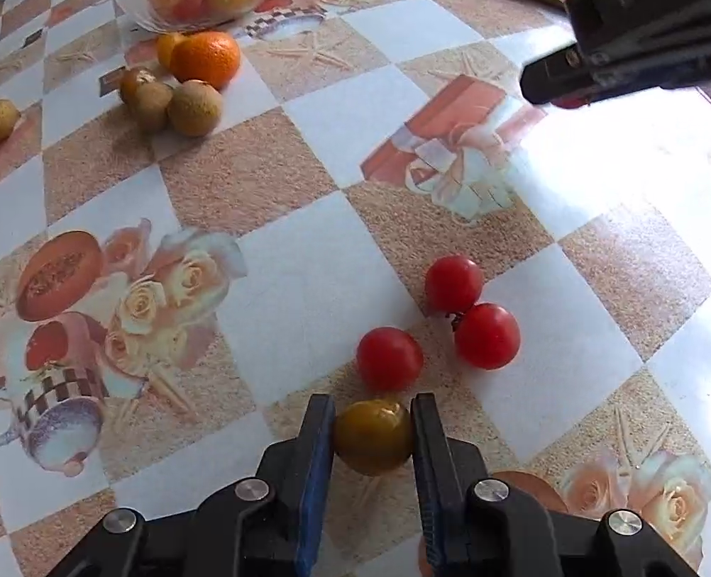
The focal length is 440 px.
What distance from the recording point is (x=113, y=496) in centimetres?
12.7

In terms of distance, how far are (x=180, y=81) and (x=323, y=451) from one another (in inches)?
7.61

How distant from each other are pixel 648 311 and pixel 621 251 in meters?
0.03

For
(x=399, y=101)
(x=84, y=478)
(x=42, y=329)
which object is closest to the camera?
(x=84, y=478)

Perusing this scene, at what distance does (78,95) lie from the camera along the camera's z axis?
0.707 feet

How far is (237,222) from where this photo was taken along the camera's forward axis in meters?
0.17

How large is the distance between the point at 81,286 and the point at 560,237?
0.20 metres

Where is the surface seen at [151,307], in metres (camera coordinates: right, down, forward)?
(-0.079, 0.007, 0.156)

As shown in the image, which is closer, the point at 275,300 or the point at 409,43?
the point at 275,300

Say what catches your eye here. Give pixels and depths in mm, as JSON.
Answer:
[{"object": "yellow tomato", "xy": [372, 436], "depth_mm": 106}]

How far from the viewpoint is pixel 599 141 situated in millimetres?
189

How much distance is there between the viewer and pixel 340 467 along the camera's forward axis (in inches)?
5.18

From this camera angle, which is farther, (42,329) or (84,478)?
(42,329)

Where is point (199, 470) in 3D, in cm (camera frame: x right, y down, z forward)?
(-5.3, 6.1, 13.2)

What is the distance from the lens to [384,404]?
0.11 meters

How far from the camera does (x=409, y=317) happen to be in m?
0.15

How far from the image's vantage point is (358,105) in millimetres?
197

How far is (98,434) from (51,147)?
168 millimetres
